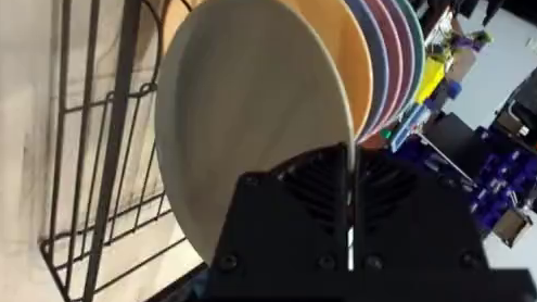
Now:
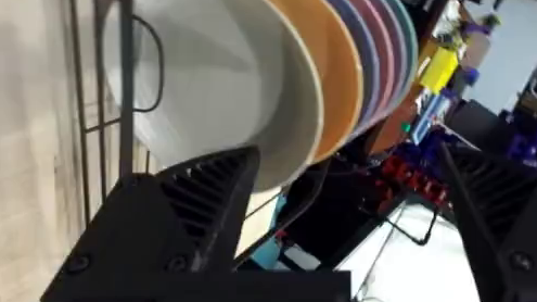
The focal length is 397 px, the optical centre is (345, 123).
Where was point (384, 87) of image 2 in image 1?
[390, 97]
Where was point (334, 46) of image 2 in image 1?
[346, 49]
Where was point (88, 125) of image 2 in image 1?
[69, 105]
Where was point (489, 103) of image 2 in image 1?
[467, 118]
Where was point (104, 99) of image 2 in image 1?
[93, 77]
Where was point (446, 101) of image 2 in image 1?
[427, 112]
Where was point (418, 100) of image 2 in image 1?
hidden
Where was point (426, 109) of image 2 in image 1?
[408, 117]
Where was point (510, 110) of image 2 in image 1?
[487, 127]
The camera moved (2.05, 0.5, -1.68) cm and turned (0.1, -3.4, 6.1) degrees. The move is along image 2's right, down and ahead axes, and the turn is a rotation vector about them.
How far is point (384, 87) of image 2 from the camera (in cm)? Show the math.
Same point in image 1: (390, 97)
Lens distortion: small
Corrected for the turn = (390, 97) rotated by (-0.1, 3.4, -6.1) degrees = (411, 92)
Parallax in x = 411 - 384 = 27 px
Pixels from centre = 411 - 345 = 66 px
Depth = (focal length * move right - pixels from centre * move ahead) / parallax = (397 * 2.05 - 66 * (-1.68)) / 27 = (813.85 - (-110.88)) / 27 = 924.73 / 27 = 34.2 cm
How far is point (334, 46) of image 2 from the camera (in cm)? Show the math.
Same point in image 1: (346, 49)
Lens distortion: small
Corrected for the turn = (346, 49) rotated by (-0.1, 3.4, -6.1) degrees = (362, 49)
Parallax in x = 362 - 334 = 28 px
Pixels from centre = 362 - 345 = 17 px
Depth = (focal length * move right - pixels from centre * move ahead) / parallax = (397 * 2.05 - 17 * (-1.68)) / 28 = (813.85 - (-28.56)) / 28 = 842.41 / 28 = 30.1 cm
